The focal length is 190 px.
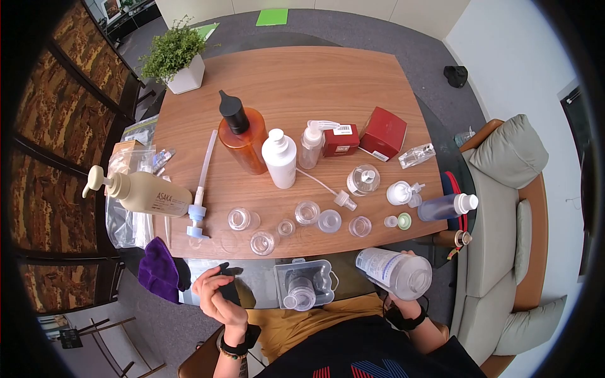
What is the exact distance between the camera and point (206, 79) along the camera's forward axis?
0.432m

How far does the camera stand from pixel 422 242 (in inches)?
16.11

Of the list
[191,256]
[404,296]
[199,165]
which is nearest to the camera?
[404,296]

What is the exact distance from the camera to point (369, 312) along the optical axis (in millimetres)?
487

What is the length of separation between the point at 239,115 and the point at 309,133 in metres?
0.103

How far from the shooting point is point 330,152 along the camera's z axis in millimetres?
366

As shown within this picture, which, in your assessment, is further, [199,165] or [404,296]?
[199,165]

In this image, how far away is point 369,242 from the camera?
36.2 cm

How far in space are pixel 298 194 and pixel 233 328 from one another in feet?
1.001

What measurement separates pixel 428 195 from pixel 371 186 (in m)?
0.194

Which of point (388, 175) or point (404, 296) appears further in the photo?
point (388, 175)

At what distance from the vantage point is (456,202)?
257mm

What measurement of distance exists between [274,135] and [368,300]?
1.941 ft

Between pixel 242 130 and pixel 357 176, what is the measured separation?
212mm

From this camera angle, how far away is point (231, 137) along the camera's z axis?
0.249m

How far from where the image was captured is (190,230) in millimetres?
316

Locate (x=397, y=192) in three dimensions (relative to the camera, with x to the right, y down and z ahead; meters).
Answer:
(0.196, 0.007, 0.361)

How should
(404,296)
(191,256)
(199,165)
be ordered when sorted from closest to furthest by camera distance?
1. (404,296)
2. (191,256)
3. (199,165)

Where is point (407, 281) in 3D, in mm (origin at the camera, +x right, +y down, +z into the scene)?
(129, 114, 190)

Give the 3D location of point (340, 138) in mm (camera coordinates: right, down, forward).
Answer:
(70, -90, 339)

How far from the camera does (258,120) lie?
25.4cm

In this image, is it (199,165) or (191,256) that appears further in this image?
(199,165)

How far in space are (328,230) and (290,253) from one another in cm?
11.3
